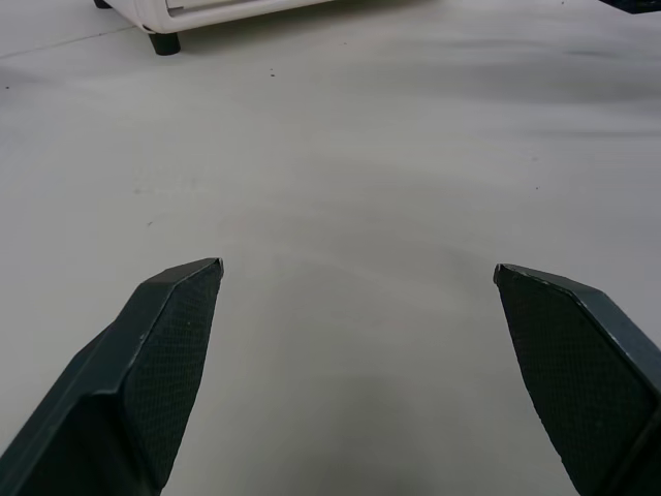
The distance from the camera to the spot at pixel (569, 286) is 8 cm.
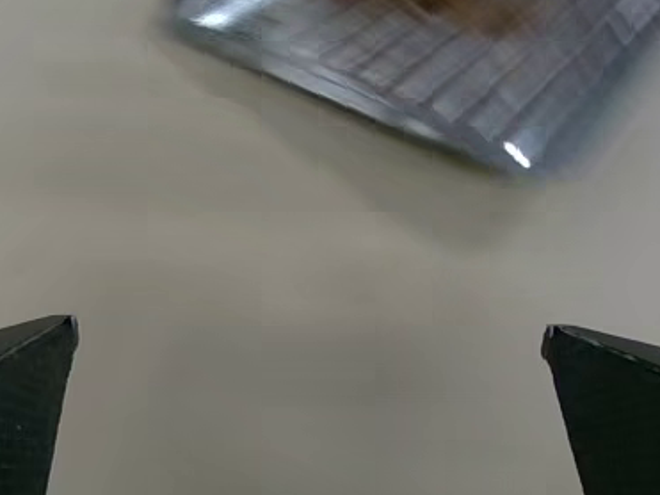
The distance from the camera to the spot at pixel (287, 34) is 25 cm.
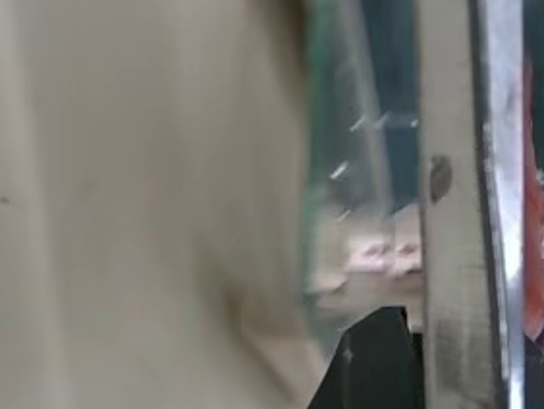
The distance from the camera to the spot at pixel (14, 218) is 14 cm.
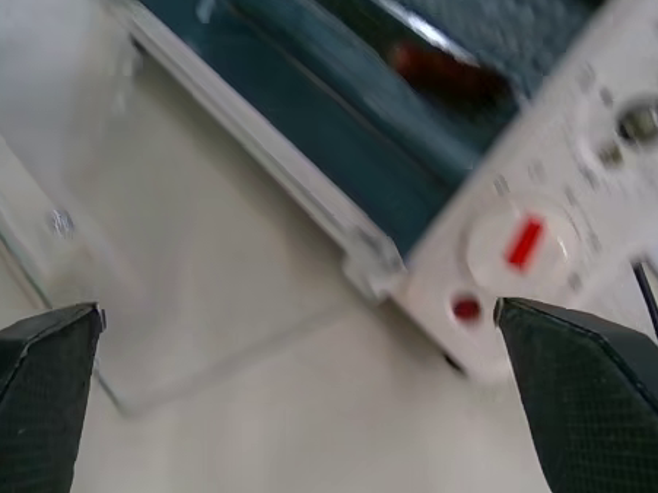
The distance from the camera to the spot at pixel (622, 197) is 22 cm.
